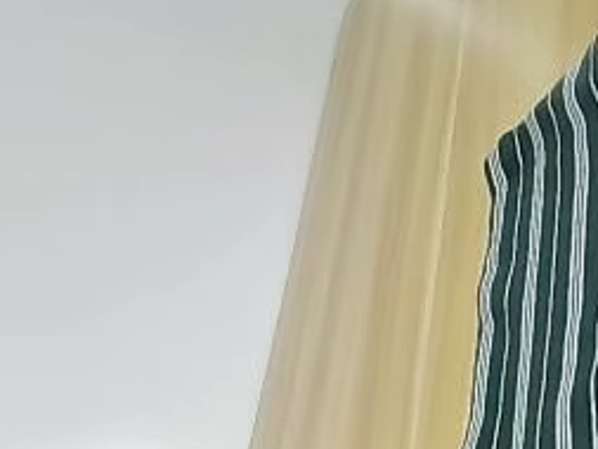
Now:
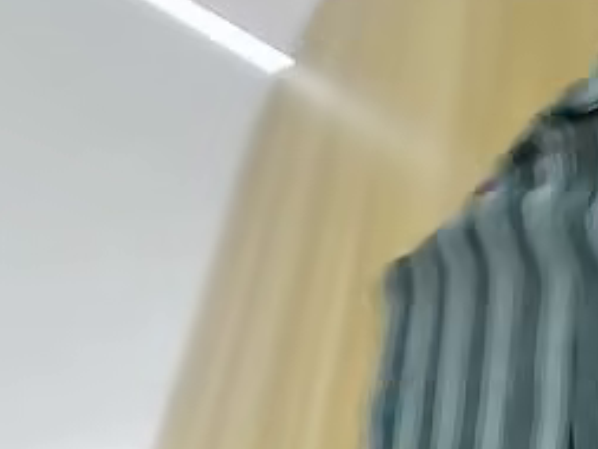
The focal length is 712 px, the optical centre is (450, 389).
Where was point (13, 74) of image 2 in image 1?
[104, 5]
